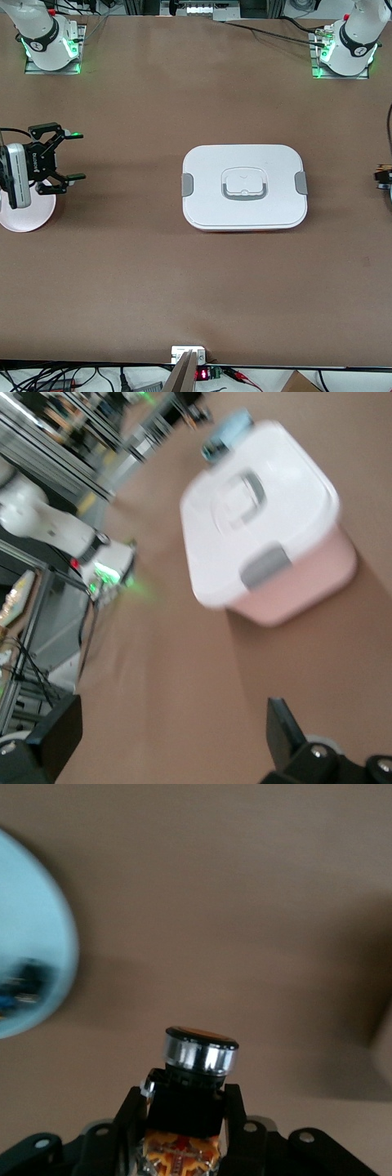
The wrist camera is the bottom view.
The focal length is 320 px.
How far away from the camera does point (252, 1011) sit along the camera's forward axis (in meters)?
0.332

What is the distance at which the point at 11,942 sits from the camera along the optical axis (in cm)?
26.9

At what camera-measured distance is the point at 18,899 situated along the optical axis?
10.08 inches

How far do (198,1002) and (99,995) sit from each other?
0.311ft

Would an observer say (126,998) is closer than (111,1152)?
No

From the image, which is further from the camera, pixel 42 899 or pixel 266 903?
pixel 266 903

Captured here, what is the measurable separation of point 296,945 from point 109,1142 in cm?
25.4

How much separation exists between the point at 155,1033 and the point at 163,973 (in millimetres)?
67

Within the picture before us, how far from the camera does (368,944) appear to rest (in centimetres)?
31.8

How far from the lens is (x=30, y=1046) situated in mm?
314

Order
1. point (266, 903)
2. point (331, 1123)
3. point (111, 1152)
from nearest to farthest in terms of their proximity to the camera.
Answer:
1. point (111, 1152)
2. point (266, 903)
3. point (331, 1123)

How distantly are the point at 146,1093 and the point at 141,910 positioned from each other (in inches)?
6.87

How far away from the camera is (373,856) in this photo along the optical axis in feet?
0.929

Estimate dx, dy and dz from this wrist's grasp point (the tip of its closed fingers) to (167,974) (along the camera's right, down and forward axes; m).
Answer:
(-0.021, -0.069, 0.139)

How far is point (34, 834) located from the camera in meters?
0.244

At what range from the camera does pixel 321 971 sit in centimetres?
32.4

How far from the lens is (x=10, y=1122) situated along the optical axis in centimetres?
34.7

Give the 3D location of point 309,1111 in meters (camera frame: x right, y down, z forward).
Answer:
(0.147, 0.172, 0.404)

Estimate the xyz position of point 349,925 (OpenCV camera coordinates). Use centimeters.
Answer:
(15.2, -5.4, 30.7)

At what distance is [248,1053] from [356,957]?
0.154 metres

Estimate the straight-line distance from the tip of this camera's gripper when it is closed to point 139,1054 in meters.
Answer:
0.180

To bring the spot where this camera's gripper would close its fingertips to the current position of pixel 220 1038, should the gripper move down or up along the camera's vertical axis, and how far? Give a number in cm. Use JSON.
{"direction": "up", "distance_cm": 3.6}

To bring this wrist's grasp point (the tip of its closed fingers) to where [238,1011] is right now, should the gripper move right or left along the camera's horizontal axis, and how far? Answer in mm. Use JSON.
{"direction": "right", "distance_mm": 50}

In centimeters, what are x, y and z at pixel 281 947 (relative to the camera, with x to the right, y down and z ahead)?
(8.3, -3.1, 30.8)

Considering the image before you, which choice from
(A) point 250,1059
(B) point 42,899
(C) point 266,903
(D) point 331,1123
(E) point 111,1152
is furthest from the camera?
(D) point 331,1123

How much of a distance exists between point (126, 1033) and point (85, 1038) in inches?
1.59

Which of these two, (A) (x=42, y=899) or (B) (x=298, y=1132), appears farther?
(A) (x=42, y=899)
